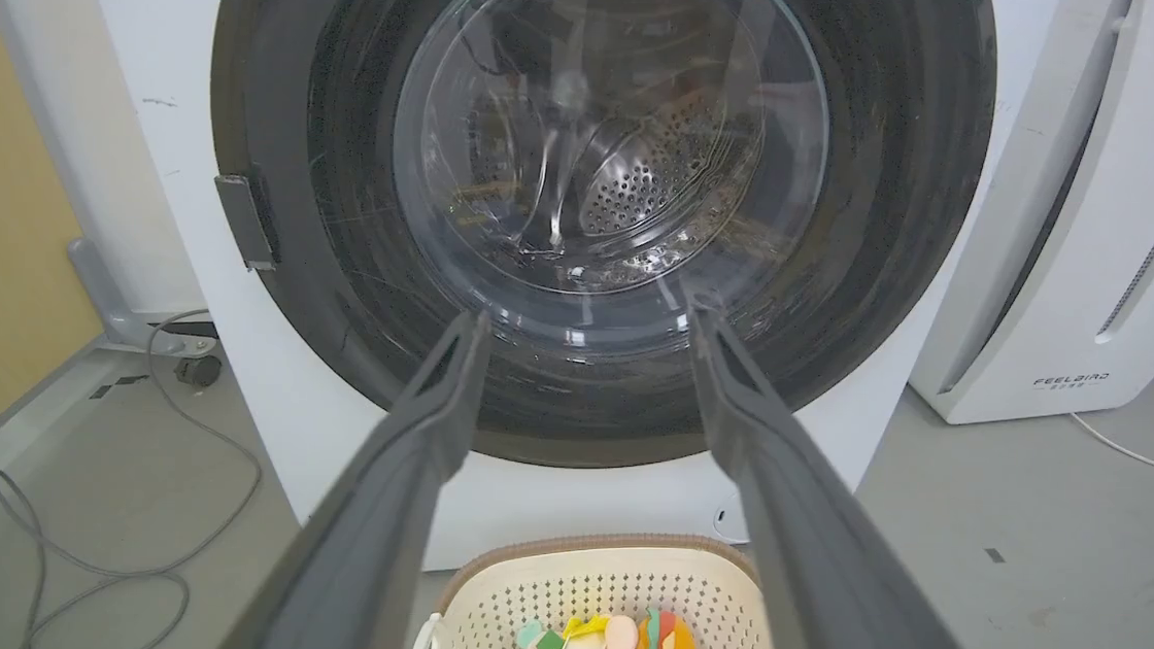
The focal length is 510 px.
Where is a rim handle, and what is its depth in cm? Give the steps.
Pixel: (243, 220)
Edge pixels: (229, 175), (261, 272)
Apparent size = √((261 - 229)² + (272 - 175)²) = 102 px
True size ≈ 6.2 cm
Depth = focal length · true size / apparent size = 510 · 6.2 / 102 = 31.0 cm
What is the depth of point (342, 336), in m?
0.360
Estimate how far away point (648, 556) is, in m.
0.478
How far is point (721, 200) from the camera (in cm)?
41.5
